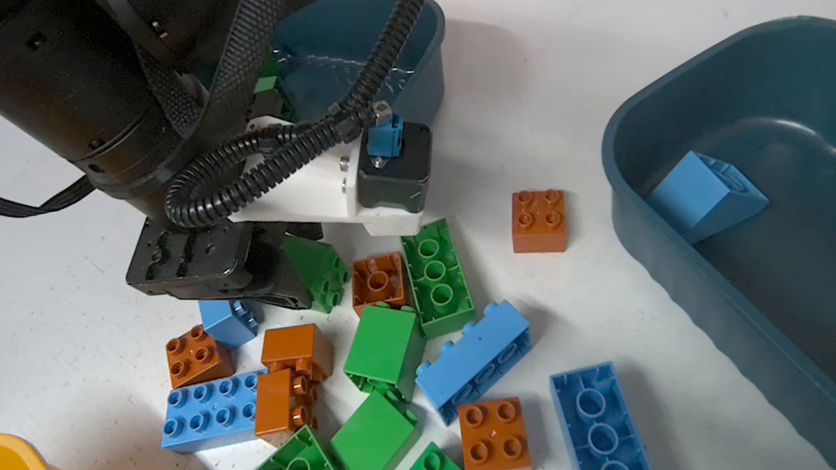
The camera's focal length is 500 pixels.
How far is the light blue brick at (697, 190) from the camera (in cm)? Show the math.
Actual size ≈ 4.7 cm
Endpoints: (673, 166), (733, 226)
Apparent size = √((733 - 673)² + (226 - 166)²) = 85 px
Distance = focal length · actual size / apparent size = 500 · 4.7 / 85 = 27.6 cm
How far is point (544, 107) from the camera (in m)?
0.381
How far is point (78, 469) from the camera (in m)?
0.312
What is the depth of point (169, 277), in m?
0.234
